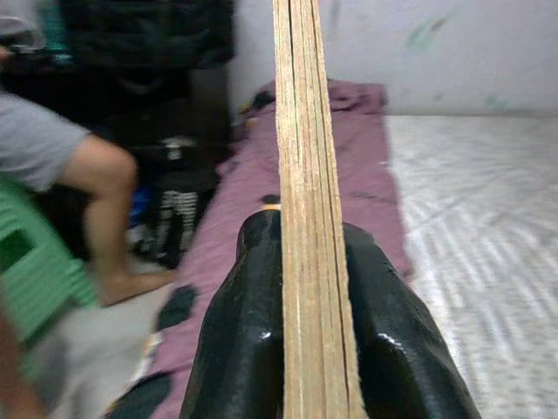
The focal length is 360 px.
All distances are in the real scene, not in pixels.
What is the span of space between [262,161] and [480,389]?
2.265ft

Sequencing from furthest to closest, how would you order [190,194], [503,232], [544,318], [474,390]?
[190,194] > [503,232] > [544,318] > [474,390]

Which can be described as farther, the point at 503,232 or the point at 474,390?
the point at 503,232

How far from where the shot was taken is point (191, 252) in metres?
0.700

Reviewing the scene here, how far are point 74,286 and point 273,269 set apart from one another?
1135mm

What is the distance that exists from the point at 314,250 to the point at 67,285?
3.695 feet

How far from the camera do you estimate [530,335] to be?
0.512 m

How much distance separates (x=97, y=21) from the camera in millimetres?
912

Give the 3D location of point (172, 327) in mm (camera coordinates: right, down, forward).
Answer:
(-161, 179, 531)

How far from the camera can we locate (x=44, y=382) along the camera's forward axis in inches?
35.13

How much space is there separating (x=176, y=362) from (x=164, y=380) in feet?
0.082

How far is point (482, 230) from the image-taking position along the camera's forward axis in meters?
0.725

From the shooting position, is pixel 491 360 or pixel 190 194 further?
pixel 190 194

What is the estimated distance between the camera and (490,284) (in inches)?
23.64

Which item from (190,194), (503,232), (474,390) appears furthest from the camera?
(190,194)

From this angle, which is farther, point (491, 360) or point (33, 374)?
point (33, 374)

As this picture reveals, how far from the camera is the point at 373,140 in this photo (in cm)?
105.4

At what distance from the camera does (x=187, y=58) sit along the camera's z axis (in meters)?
0.940

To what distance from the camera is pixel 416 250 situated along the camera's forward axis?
681 millimetres

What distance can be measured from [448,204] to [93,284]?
1002mm

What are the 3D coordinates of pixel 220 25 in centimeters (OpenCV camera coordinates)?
(-16.1, -49.6, 96.3)

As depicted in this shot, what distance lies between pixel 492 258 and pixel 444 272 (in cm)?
10.7

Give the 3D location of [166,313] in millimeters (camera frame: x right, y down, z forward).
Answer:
(-180, 168, 563)
